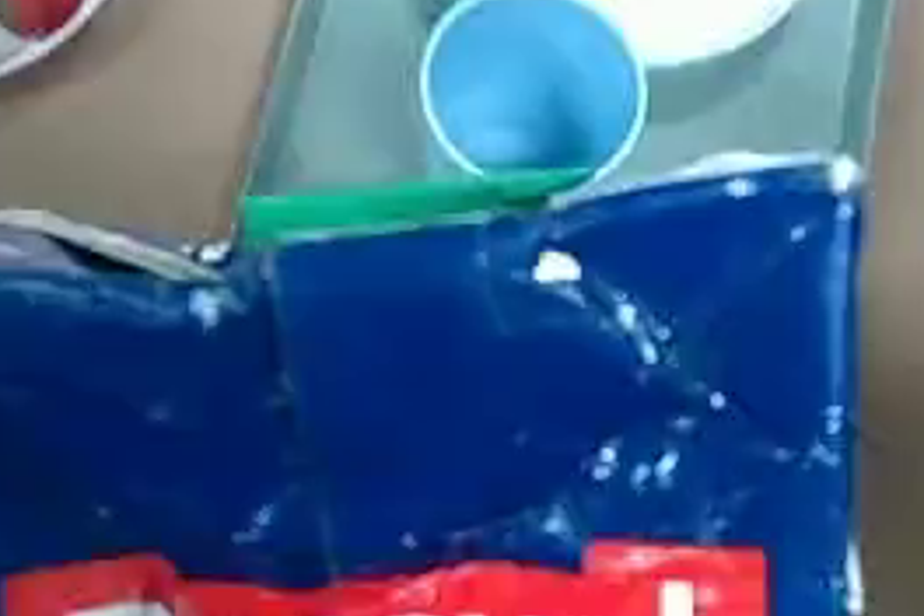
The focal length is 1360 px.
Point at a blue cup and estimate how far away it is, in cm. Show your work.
Position in the image: (533, 85)
Edges: (421, 76), (644, 90)
Apparent size = √((644 − 421)² + (90 − 76)²) = 223 px
Actual size ≈ 7.8 cm
Depth = focal length × actual size ÷ apparent size = 1360 × 7.8 ÷ 223 = 47.6 cm
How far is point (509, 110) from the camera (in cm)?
52.4
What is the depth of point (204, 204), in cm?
55.3
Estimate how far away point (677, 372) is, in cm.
8.2
